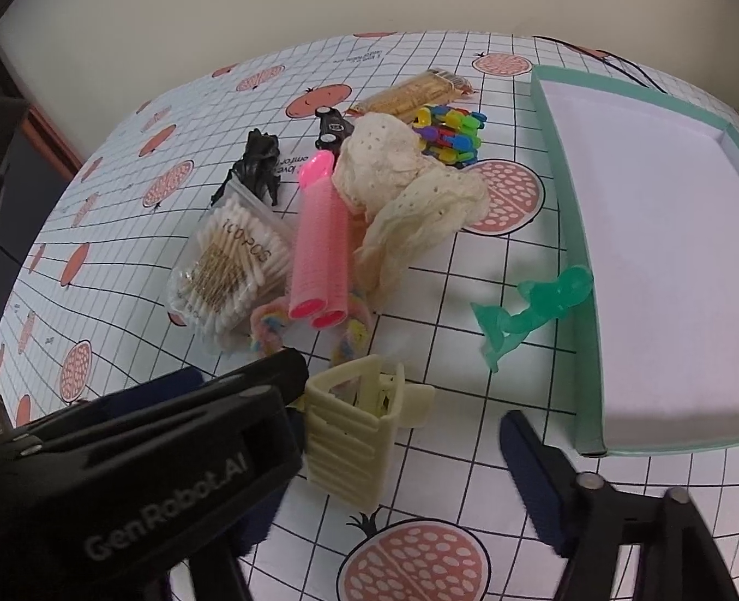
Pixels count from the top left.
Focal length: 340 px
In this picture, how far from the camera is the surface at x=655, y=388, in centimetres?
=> 11.2 centimeters
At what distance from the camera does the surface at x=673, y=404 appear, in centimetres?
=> 10.5 centimeters
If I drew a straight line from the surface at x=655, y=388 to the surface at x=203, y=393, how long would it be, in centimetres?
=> 18.1 centimeters
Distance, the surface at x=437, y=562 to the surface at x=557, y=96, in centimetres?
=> 34.3 centimeters
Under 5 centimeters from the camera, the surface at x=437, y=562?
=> no
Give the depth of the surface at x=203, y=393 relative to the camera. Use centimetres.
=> 7.2 centimeters
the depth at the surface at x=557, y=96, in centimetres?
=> 22.2 centimeters
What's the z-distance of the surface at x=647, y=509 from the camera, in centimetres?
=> 5.0 centimeters
